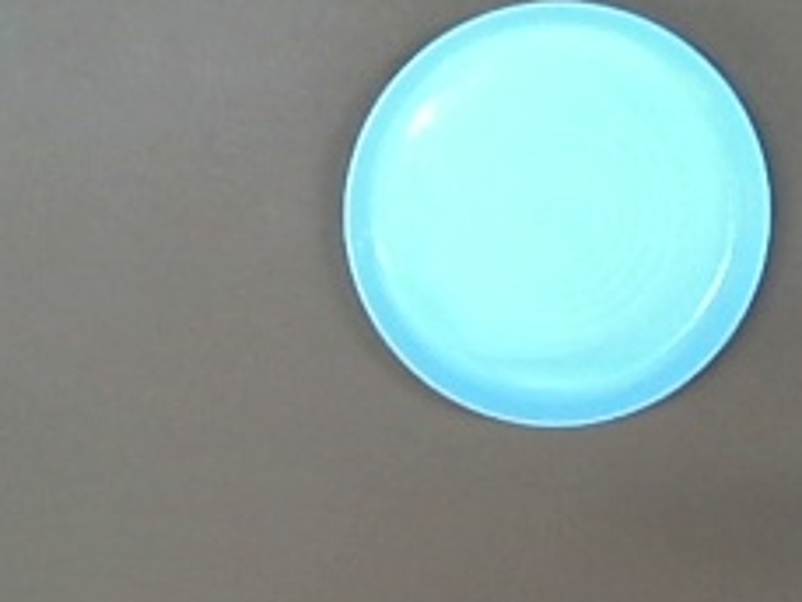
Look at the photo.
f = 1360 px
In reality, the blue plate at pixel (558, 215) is 18.7 cm wide.
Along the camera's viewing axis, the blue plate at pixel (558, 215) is 60.3 cm out.
